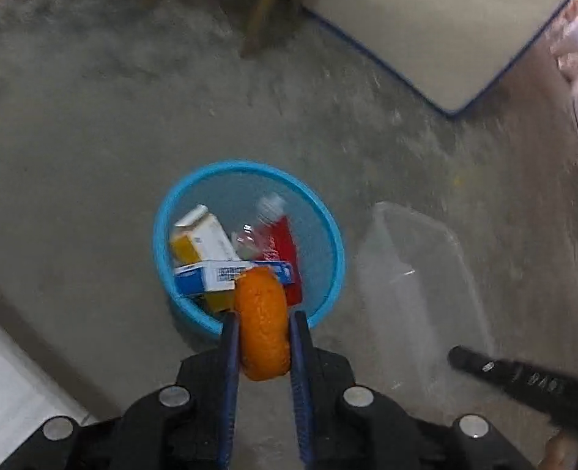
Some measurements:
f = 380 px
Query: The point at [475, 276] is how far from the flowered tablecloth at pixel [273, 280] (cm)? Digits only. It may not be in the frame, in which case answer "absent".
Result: absent
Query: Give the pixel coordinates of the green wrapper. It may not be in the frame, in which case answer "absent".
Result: absent
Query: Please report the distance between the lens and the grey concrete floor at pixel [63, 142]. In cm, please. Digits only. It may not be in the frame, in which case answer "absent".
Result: 64.6
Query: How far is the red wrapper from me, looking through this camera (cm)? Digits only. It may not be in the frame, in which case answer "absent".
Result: 56.4
